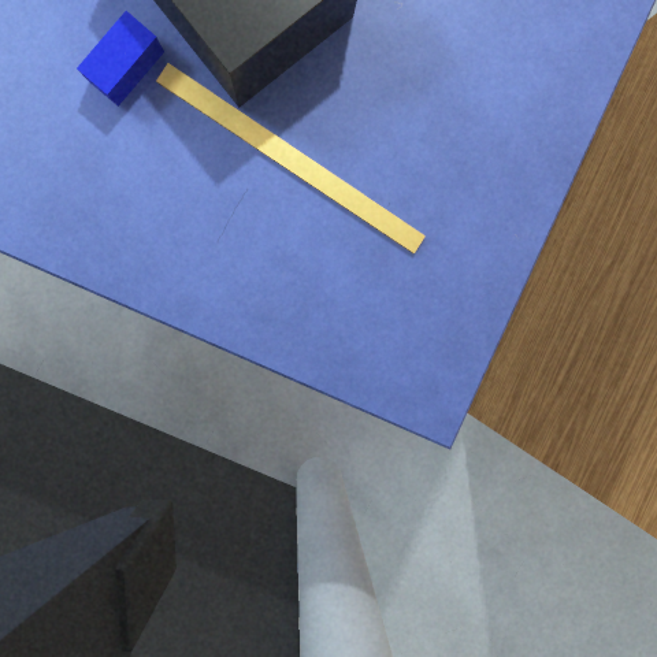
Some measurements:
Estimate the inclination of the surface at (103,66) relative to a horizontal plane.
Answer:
roughly 0 degrees
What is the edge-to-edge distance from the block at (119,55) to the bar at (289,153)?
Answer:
roughly 0.7cm
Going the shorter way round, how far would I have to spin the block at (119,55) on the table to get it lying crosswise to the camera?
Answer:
roughly 50 degrees
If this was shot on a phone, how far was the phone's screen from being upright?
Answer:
roughly 85 degrees
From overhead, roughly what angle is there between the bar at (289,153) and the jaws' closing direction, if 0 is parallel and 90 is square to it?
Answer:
roughly 33 degrees
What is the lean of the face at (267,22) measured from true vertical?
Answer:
roughly 90 degrees
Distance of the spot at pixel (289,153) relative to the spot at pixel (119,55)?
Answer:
roughly 12.1cm
